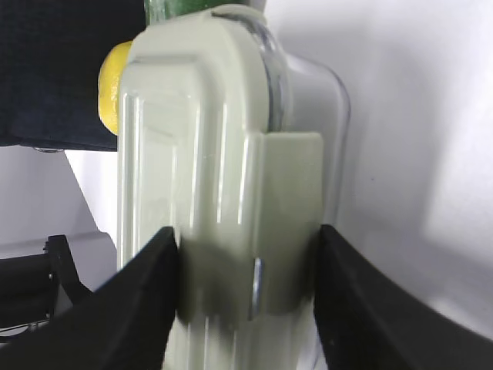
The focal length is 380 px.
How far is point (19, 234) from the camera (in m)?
0.94
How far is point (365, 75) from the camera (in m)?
0.13
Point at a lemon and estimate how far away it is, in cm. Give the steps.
Position in the image: (113, 65)
Endpoints: (104, 125), (117, 45)
Span in the image = √((117 − 104)² + (125 − 45)²) = 81 px
Physical span ≈ 5.4 cm
Distance = focal length × physical span / span in the image = 380 × 5.4 / 81 = 25.3 cm
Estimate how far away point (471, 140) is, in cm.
10.2
